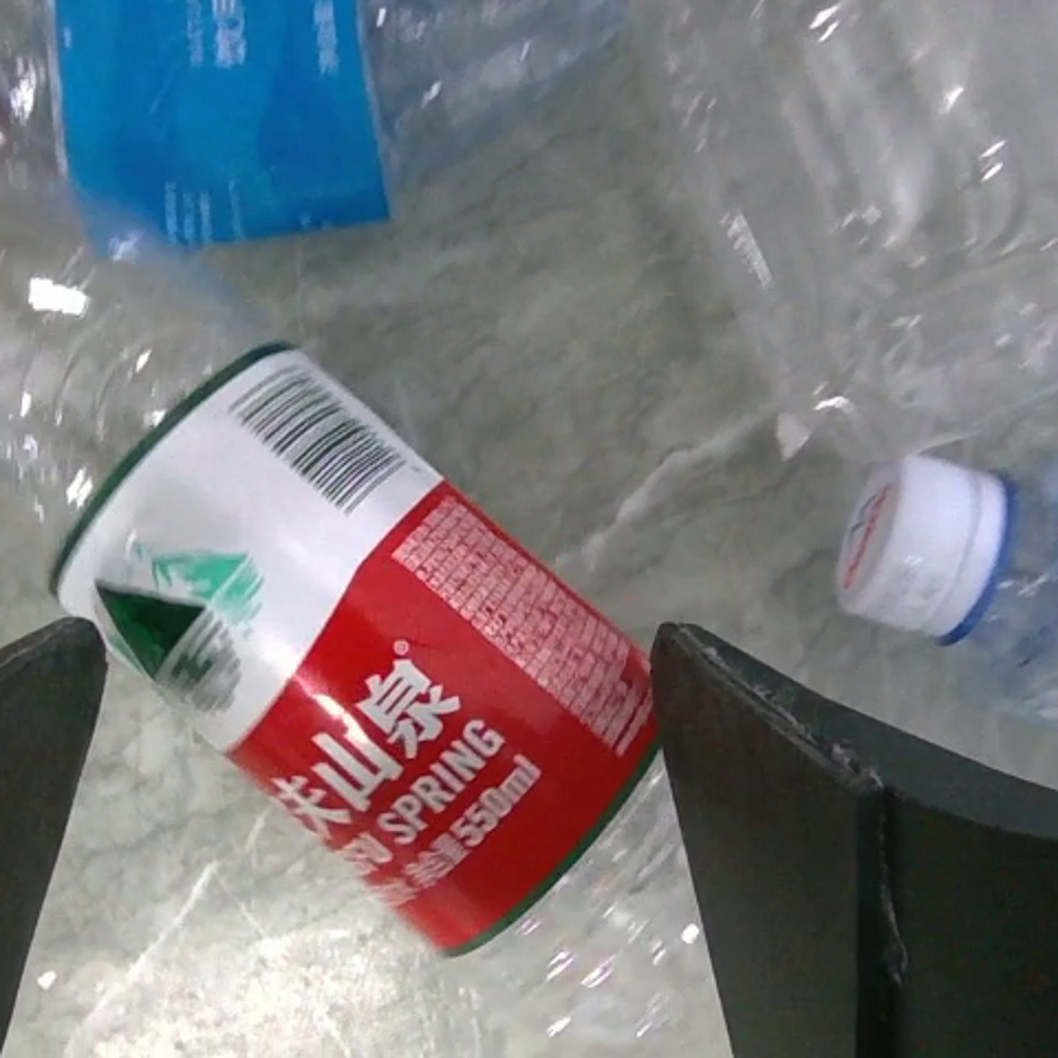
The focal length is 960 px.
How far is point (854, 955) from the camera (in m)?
0.082
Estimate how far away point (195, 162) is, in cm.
18.1
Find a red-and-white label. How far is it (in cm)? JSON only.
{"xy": [393, 666], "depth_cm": 12.9}
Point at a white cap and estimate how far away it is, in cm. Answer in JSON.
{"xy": [920, 556], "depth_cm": 16.4}
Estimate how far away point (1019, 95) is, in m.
0.194
